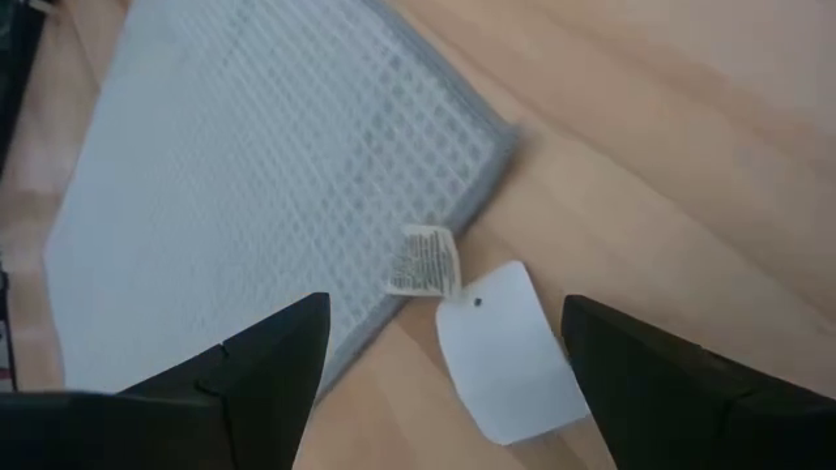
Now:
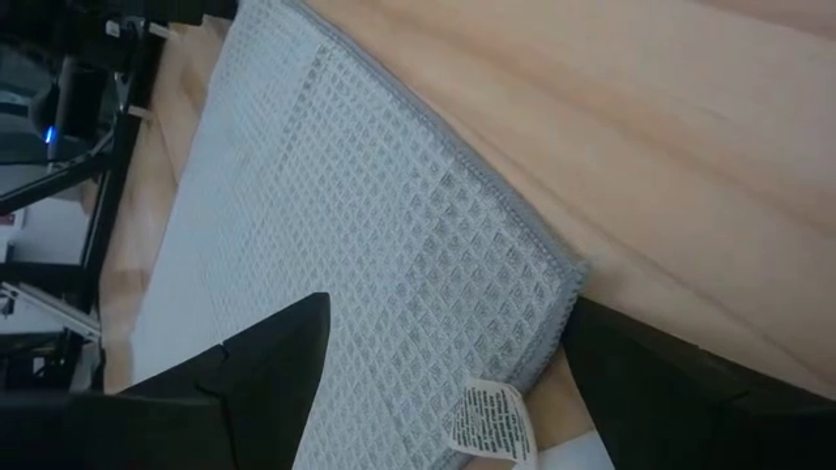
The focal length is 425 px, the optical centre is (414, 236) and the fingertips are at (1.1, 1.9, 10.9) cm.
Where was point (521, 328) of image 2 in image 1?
[456, 185]
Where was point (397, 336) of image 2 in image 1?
[342, 208]
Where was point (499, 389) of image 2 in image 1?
[433, 231]
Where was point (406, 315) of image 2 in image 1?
[351, 188]
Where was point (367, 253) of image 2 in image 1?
[317, 137]
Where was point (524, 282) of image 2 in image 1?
[460, 146]
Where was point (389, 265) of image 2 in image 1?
[339, 144]
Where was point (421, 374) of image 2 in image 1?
[363, 236]
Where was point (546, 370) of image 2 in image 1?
[475, 217]
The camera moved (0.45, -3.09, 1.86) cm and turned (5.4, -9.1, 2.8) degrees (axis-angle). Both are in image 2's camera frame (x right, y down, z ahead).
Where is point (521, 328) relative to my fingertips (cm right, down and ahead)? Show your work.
Same point in image 1: (456, 185)
Lens distortion: small
With the camera's turn undone = (456, 185) rotated by (-5.4, 9.1, -2.8) degrees = (524, 221)
Disparity in y = 221 − 328 = -107 px
Pixels from centre = 221 − 236 = -15 px
Depth = (focal length × move down − pixels from centre × move ahead) ÷ disparity = (425 × (-3.09) − (-15) × 1.86) ÷ (-107) = (-1313.25 − (-27.9)) ÷ (-107) = -1285.35 ÷ (-107) = 12.0 cm
Right of the camera = (x − centre x) × depth ÷ focal length = (521 − 414) × 12.0 ÷ 425 = 3.0 cm
Down from the camera = (y − centre y) × depth ÷ focal length = (328 − 236) × 12.0 ÷ 425 = 2.6 cm
Offset = (right, down, depth) − fingertips = (3.0, 2.6, 12.0) − (1.1, 1.9, 10.9) = (1.9, 0.7, 1.1) cm
Between the fingers? maybe
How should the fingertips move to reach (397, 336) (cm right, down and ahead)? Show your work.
Same point in image 1: (342, 208)
Lens distortion: small
With the camera's turn undone = (342, 208) rotated by (-5.4, 9.1, -2.8) degrees = (410, 250)
Disparity in y = 250 − 336 = -86 px
Pixels from centre = 250 − 236 = 14 px
Depth = (focal length × move down − pixels from centre × move ahead) ÷ disparity = (425 × (-3.09) − 14 × 1.86) ÷ (-86) = (-1313.25 − 26.04) ÷ (-86) = -1339.29 ÷ (-86) = 15.6 cm
Right of the camera = (x − centre x) × depth ÷ focal length = (397 − 414) × 15.6 ÷ 425 = -0.6 cm
Down from the camera = (y − centre y) × depth ÷ focal length = (336 − 236) × 15.6 ÷ 425 = 3.7 cm
Offset = (right, down, depth) − fingertips = (-0.6, 3.7, 15.6) − (1.1, 1.9, 10.9) = (-1.7, 1.8, 4.7) cm
Between the fingers? no
